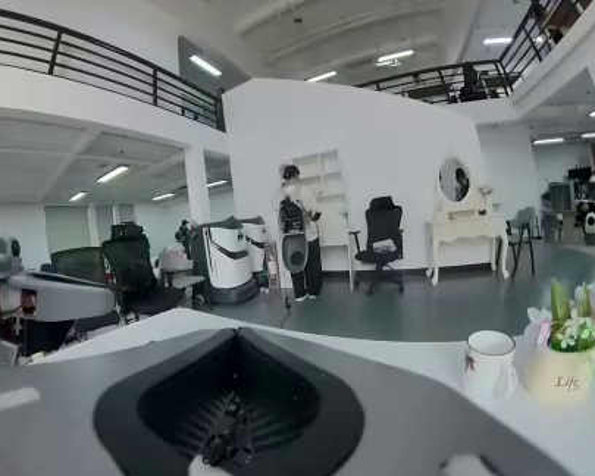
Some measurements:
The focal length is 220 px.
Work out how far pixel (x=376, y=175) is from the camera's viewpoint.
About 10.0 ft

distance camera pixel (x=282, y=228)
About 8.5 ft

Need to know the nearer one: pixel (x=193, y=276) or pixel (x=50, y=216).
Pixel (x=193, y=276)

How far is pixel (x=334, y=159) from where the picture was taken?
About 10.3 ft

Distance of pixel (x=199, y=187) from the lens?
About 9.9 ft

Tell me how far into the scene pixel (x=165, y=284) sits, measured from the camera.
About 6.6 ft

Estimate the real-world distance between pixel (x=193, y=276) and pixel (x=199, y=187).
About 4.6 ft

